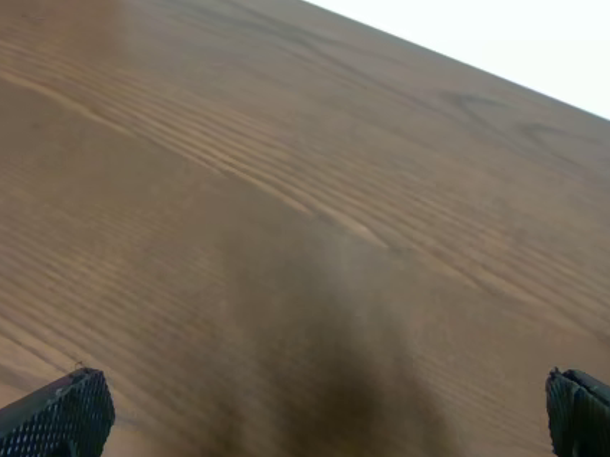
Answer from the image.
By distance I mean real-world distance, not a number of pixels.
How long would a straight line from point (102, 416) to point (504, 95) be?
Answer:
approx. 55.3 centimeters
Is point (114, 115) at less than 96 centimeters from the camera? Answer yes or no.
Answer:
yes
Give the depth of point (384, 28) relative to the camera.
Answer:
approx. 58.8 centimeters
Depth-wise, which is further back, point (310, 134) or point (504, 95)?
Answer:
point (504, 95)
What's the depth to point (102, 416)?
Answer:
approx. 9.5 centimeters
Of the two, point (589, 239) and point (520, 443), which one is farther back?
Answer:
point (589, 239)
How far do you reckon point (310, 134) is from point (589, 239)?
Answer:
approx. 25.9 centimeters
